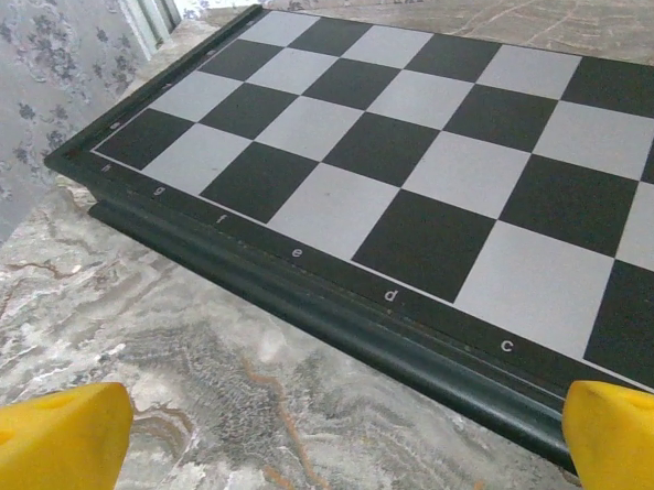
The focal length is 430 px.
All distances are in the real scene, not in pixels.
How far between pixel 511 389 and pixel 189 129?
0.627 feet

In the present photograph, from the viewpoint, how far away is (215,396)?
177 mm

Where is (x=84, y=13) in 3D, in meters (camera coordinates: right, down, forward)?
(-0.213, -0.203, 0.381)

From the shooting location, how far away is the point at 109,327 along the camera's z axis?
20.7 cm

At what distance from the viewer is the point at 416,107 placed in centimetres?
20.7

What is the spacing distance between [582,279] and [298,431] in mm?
114

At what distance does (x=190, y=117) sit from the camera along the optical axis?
9.18 inches

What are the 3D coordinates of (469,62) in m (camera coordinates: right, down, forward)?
(0.074, -0.096, 0.223)

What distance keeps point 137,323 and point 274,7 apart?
35.5cm

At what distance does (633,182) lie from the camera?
158 mm

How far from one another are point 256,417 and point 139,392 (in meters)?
0.05

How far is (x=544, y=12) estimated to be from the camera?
32.1cm

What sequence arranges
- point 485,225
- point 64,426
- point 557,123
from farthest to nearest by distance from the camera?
point 557,123, point 485,225, point 64,426

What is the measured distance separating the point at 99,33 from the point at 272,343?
36.7cm

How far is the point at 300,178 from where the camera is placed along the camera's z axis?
18.9cm

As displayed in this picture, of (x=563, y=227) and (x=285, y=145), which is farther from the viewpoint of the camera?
(x=285, y=145)

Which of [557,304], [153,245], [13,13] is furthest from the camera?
[13,13]

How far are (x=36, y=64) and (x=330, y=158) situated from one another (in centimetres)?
28.9

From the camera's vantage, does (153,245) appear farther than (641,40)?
No

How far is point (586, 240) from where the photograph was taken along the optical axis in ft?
0.48

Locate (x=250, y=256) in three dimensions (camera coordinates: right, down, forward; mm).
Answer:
(-30, 4, 172)

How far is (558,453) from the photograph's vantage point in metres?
0.14

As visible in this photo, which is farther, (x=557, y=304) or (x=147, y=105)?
(x=147, y=105)
